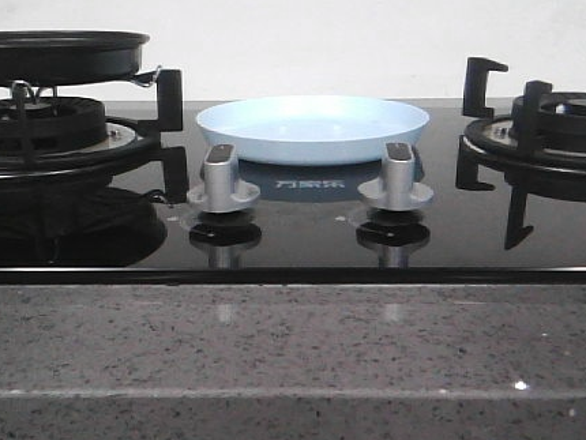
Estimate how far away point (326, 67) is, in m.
0.772
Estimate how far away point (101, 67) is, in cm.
46.6
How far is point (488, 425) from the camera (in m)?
0.237
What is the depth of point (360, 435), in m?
0.239
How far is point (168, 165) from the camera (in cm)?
56.1
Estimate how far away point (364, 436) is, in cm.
24.0
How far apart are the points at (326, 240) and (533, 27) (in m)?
0.341
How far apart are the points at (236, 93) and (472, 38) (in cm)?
27.6
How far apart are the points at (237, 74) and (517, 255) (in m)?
0.414
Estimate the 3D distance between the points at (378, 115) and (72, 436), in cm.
43.2
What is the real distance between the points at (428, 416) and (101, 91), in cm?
67.7
